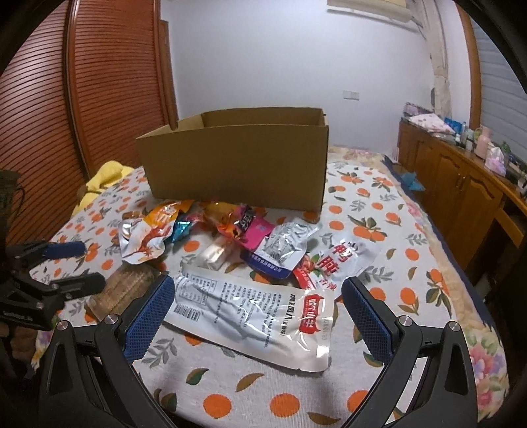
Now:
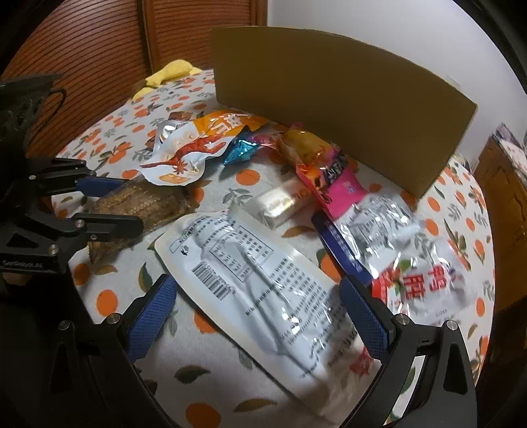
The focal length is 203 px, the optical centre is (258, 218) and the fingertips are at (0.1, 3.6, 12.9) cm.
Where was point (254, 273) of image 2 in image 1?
[208, 297]
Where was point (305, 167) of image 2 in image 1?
[224, 226]
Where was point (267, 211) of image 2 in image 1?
[208, 260]
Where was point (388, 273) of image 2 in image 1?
[305, 266]
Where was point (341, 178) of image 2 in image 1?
[252, 224]
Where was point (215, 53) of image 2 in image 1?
[142, 159]
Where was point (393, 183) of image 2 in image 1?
[295, 210]
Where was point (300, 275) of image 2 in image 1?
[239, 288]
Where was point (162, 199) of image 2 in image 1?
[144, 275]
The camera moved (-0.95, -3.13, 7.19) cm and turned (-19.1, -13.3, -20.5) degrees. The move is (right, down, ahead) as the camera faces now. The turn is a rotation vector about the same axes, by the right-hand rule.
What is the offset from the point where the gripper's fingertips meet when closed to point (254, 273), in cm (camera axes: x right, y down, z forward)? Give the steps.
In image 1: (208, 297)
Lens distortion: too large to triangulate
Estimated depth ≈ 10.6 cm
Right of the camera = (x - centre x) · depth / focal length = (254 - 258) · 10.6 / 203 = -0.2 cm
Down from the camera = (y - centre y) · depth / focal length = (273 - 218) · 10.6 / 203 = 2.9 cm
From the fingertips = (right, down, depth) - fingertips = (-0.2, 2.9, 10.6) - (0.1, 3.6, 12.9) = (-0.3, -0.7, -2.3) cm
Between the fingers? maybe
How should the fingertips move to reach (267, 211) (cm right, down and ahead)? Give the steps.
In image 1: (208, 260)
Lens distortion: too large to triangulate
Estimated depth ≈ 13.5 cm
Right of the camera = (x - centre x) · depth / focal length = (267 - 258) · 13.5 / 203 = 0.6 cm
Down from the camera = (y - centre y) · depth / focal length = (211 - 218) · 13.5 / 203 = -0.5 cm
From the fingertips = (right, down, depth) - fingertips = (0.6, -0.5, 13.5) - (0.1, 3.6, 12.9) = (0.5, -4.1, 0.6) cm
Between the fingers? no
